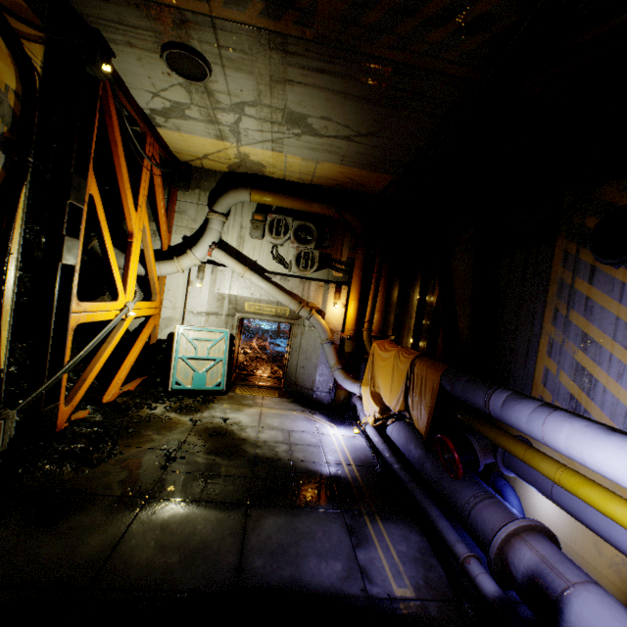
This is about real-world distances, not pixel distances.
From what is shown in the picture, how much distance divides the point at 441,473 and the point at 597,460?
113 inches

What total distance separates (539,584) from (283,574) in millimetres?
2838

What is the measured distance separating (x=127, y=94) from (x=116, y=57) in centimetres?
80

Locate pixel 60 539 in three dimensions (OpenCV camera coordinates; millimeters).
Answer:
(-3045, 2715, 3770)

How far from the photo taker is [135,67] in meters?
5.87

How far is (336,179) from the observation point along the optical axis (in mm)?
9656

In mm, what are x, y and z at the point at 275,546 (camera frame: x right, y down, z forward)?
(-499, 3076, 4145)

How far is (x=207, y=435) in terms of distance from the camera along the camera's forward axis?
7023 millimetres

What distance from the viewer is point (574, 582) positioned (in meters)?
3.26

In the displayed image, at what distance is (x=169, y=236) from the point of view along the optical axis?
10125mm

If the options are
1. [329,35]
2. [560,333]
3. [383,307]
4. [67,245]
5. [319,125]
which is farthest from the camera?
[383,307]

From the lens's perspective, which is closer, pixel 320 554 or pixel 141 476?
pixel 320 554

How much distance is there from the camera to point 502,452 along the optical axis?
4.86m

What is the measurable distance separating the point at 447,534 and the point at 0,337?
6691 mm

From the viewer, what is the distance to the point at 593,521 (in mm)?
3453

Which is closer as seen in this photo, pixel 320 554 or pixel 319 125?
pixel 320 554

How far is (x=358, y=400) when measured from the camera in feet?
31.2

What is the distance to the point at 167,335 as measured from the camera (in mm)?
10383

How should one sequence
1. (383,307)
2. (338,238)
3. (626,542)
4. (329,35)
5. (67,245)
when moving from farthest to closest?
(338,238) → (383,307) → (67,245) → (329,35) → (626,542)

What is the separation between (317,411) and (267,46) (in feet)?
28.5

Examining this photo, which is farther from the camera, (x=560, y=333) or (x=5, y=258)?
(x=560, y=333)

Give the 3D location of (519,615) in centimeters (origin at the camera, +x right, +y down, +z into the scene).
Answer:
(217, 318, 329)

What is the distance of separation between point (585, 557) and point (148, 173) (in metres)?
11.1
